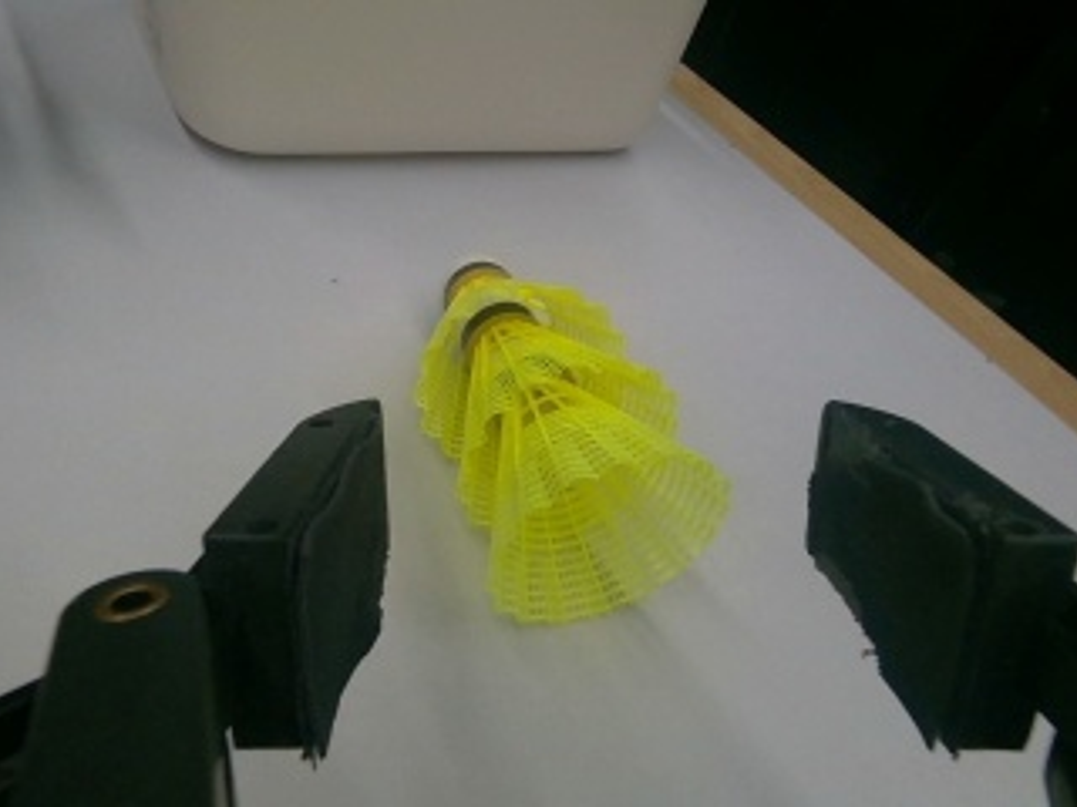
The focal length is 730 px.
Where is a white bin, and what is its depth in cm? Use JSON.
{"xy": [297, 75], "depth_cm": 28.1}
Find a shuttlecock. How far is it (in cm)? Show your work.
Location: (499, 361)
Opposite edges: (507, 279), (633, 601)
Span in the image = √((633 − 507)² + (601 − 279)²) = 346 px
Physical span ≈ 10.4 cm
Distance = focal length × physical span ÷ span in the image = 730 × 10.4 ÷ 346 = 21.9 cm
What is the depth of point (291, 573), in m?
0.07
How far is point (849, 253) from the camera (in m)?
0.41
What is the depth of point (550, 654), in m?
0.19
